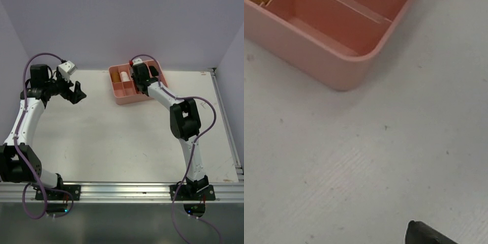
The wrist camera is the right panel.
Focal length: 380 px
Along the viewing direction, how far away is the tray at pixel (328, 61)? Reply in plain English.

The camera is separated from the tray at pixel (328, 61) by 37.3 centimetres.

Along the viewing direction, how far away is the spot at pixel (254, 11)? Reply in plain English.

The camera is separated from the spot at pixel (254, 11) by 36.5 centimetres.

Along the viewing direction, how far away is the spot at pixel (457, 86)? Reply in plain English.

The camera is separated from the spot at pixel (457, 86) by 45.8 centimetres.

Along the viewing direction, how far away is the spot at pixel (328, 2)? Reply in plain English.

The camera is separated from the spot at pixel (328, 2) by 40.0 centimetres.

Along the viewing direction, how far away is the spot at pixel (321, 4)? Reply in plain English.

The camera is separated from the spot at pixel (321, 4) by 40.9 centimetres.

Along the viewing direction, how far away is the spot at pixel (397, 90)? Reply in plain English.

The camera is separated from the spot at pixel (397, 90) by 44.2 centimetres.

